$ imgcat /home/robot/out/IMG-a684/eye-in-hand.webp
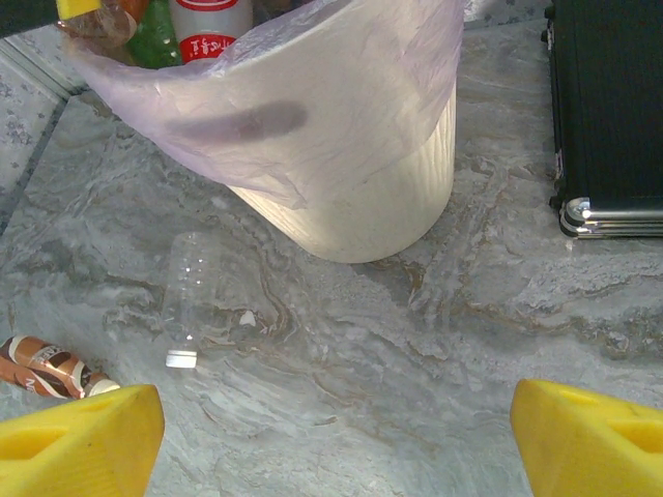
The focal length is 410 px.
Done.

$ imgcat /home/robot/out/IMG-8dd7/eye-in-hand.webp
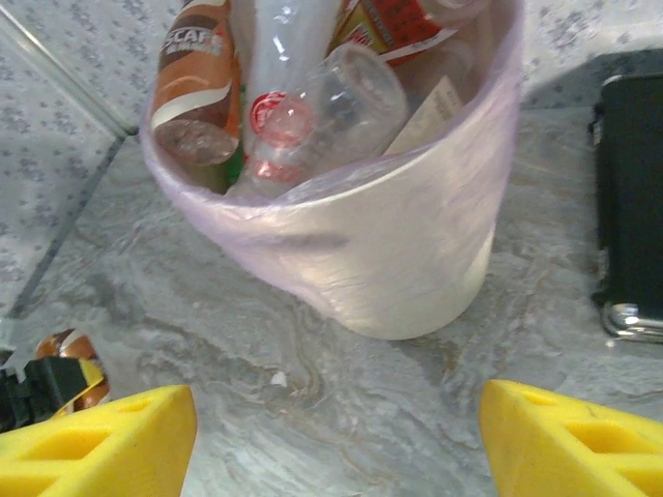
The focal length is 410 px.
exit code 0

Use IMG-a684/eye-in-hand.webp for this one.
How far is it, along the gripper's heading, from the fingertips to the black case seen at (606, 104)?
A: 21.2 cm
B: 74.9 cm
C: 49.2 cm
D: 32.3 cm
D
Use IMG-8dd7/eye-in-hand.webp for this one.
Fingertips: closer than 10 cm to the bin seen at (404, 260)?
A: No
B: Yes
A
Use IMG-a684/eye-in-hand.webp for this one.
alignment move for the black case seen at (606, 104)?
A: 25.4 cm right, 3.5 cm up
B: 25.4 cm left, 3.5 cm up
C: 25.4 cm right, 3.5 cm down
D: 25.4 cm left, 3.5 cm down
A
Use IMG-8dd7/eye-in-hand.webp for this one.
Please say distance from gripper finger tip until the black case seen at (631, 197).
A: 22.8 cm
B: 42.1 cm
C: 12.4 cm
B
